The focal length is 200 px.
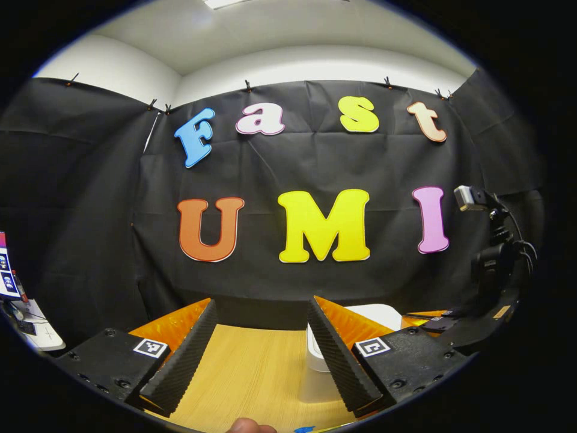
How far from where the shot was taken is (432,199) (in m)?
0.627

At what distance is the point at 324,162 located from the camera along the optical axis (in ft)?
2.593

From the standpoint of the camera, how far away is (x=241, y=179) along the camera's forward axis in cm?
81.5

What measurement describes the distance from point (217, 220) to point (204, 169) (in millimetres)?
299

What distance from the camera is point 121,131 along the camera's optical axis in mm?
688

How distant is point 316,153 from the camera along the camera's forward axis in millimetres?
796

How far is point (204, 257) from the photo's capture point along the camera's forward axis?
2.586 ft

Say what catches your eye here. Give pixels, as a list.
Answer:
- small side desk (43, 334)
- table (250, 373)
- bin (380, 313)

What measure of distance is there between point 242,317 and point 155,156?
1090mm

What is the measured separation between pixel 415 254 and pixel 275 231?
577mm

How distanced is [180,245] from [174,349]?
88.1 centimetres

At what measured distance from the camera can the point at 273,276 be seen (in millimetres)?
750

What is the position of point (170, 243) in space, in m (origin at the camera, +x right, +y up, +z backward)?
(-0.576, -0.153, -0.813)

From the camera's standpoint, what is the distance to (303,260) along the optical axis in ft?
2.441

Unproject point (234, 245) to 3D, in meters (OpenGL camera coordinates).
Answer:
(-0.229, -0.138, -0.782)
